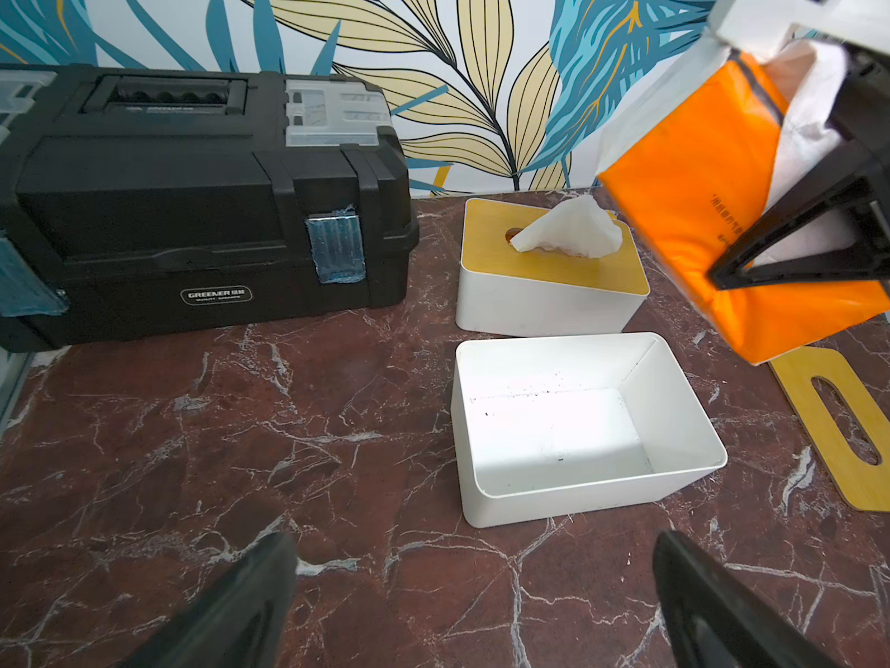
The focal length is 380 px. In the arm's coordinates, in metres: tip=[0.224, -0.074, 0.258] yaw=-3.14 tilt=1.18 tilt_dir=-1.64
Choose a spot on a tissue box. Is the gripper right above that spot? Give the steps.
Tissue box: pixel (538, 292)
Where the gripper would land: (416, 631)
Gap right in the picture ≈ 0.100 m
Gap up in the picture ≈ 0.276 m
Picture right, in the arm's axes = (cos(yaw), sin(yaw)) = (cos(-3.14), sin(-3.14)) = (-1.000, -0.002)
Picture up, in the arm's axes = (-sin(yaw), cos(yaw)) = (0.002, -1.000)
Move = gap right · picture right + gap up · picture up = 0.100 · (-1.000, -0.002) + 0.276 · (0.002, -1.000) = (-0.099, -0.276) m
New position = tip + move = (0.224, -0.074) + (-0.099, -0.276) = (0.125, -0.350) m
Length of the move = √((-0.099)² + (-0.276)²) = 0.293 m
Lined up (within 0.02 m)? 0.293 ≥ 0.02, so no
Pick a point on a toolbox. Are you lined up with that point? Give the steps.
Toolbox: pixel (151, 201)
Where the gripper would land: (416, 631)
Gap right in the picture ≈ -0.241 m
Gap up in the picture ≈ 0.242 m
Picture right, in the arm's axes = (cos(yaw), sin(yaw)) = (cos(-3.14), sin(-3.14)) = (-1.000, -0.002)
Picture up, in the arm's axes = (-sin(yaw), cos(yaw)) = (0.002, -1.000)
Move = gap right · picture right + gap up · picture up = -0.241 · (-1.000, -0.002) + 0.242 · (0.002, -1.000) = (0.241, -0.242) m
New position = tip + move = (0.224, -0.074) + (0.241, -0.242) = (0.465, -0.316) m
Length of the move = √(0.241² + (-0.242)²) = 0.342 m
Lined up (within 0.02 m)? 0.342 ≥ 0.02, so no
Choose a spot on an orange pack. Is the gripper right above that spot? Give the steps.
Orange pack: pixel (688, 183)
Where the gripper would land: (416, 631)
Gap right in the picture ≈ 0.103 m
Gap up in the picture ≈ 0.151 m
Picture right, in the arm's axes = (cos(yaw), sin(yaw)) = (cos(-3.14), sin(-3.14)) = (-1.000, -0.002)
Picture up, in the arm's axes = (-sin(yaw), cos(yaw)) = (0.002, -1.000)
Move = gap right · picture right + gap up · picture up = 0.103 · (-1.000, -0.002) + 0.151 · (0.002, -1.000) = (-0.103, -0.151) m
New position = tip + move = (0.224, -0.074) + (-0.103, -0.151) = (0.121, -0.225) m
Length of the move = √((-0.103)² + (-0.151)²) = 0.183 m
Lined up (within 0.02 m)? 0.183 ≥ 0.02, so no
